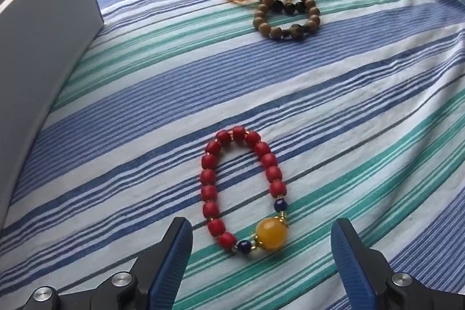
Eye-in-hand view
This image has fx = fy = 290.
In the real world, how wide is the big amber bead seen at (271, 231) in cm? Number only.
1.6
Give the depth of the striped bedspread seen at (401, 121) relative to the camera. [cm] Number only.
20.4
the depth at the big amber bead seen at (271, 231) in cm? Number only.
14.4
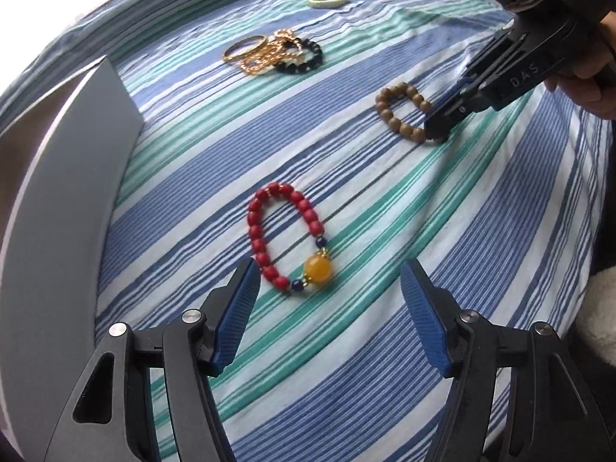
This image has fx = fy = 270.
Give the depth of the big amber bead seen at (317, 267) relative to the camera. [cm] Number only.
15.4
